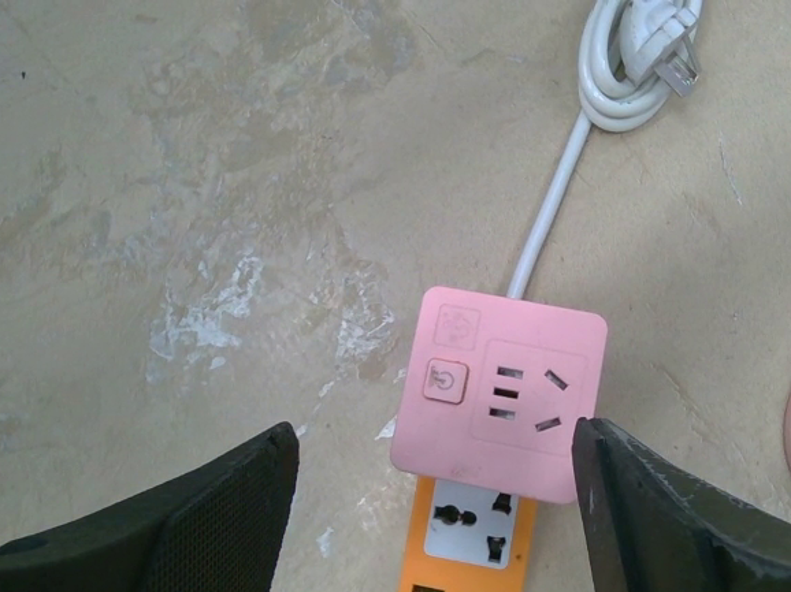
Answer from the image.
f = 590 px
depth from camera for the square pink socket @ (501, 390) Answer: 17.9cm, roughly.
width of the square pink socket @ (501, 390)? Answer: Around 5.7cm, I'd say.
